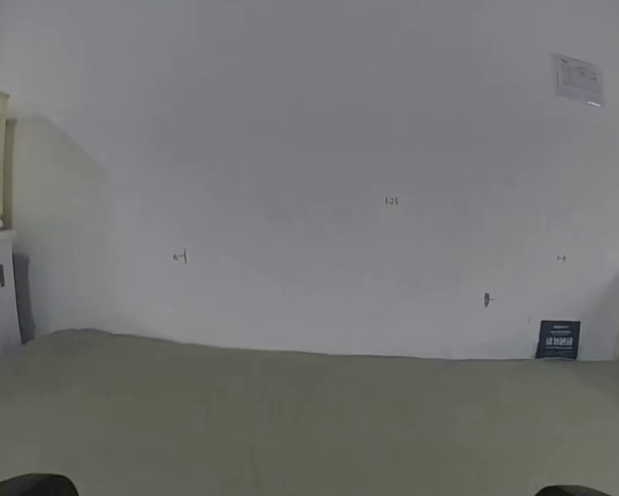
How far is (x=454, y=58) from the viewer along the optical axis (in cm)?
112.8

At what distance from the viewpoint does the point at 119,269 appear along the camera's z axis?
120.6 centimetres

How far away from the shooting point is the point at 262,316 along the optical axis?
3.930ft

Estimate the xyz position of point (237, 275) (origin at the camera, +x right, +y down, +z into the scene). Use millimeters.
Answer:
(-219, 83, 1193)

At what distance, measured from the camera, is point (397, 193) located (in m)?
1.16

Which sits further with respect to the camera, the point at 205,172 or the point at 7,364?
the point at 205,172

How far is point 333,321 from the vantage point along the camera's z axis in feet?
3.91

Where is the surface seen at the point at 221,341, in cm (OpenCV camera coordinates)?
(-28.0, 29.5, 120.6)

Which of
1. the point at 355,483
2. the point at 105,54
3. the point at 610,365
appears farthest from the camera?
the point at 105,54

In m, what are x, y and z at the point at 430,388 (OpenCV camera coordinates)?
(0.295, 0.334, 0.881)

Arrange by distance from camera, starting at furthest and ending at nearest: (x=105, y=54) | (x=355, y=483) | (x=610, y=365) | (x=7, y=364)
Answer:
(x=105, y=54)
(x=610, y=365)
(x=7, y=364)
(x=355, y=483)

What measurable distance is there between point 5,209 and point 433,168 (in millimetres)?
1516

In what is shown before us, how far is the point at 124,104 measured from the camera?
1168 mm

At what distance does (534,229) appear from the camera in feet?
3.79

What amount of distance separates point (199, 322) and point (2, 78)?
127.6 cm

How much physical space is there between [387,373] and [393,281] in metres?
0.30

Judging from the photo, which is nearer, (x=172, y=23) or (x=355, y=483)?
(x=355, y=483)

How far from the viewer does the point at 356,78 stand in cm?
114.4

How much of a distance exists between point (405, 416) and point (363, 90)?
0.92 meters

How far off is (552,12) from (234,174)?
4.174 feet

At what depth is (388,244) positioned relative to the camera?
117.4 cm

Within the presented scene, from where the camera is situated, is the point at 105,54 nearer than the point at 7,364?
No

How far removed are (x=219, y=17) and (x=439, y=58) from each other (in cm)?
70.8
